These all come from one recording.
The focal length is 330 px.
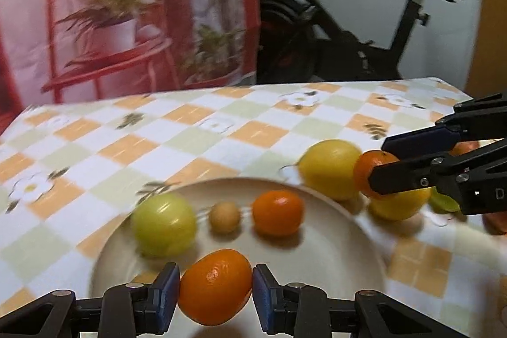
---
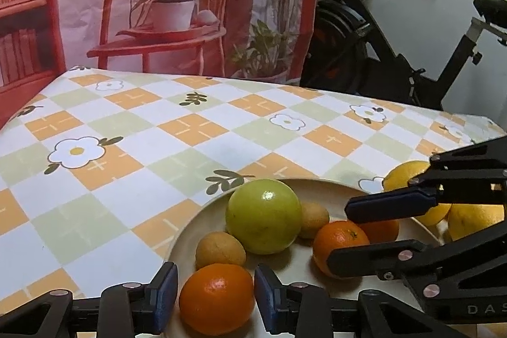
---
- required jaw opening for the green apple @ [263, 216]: 47 millimetres
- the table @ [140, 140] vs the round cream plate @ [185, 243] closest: The round cream plate
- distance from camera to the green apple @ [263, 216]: 189 millimetres
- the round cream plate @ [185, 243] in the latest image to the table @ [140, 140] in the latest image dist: 162 millimetres
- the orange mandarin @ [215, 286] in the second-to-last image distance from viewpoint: 147 millimetres
